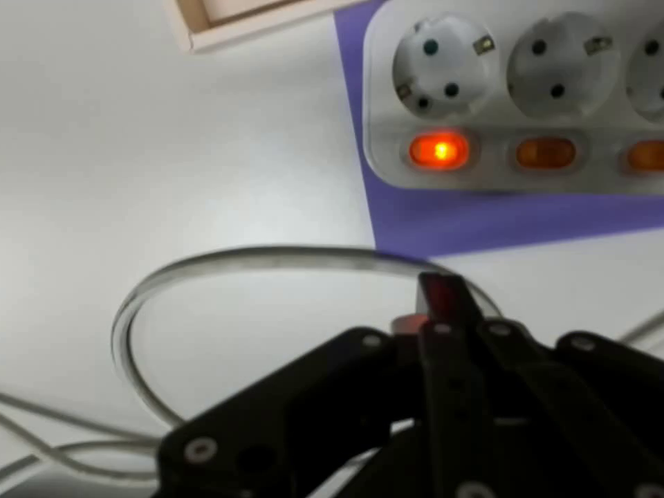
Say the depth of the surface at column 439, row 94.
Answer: 20 cm
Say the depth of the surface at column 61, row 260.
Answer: 28 cm
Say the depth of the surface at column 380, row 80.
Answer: 19 cm
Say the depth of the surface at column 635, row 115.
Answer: 18 cm
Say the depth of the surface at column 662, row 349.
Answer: 26 cm
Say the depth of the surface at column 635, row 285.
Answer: 25 cm
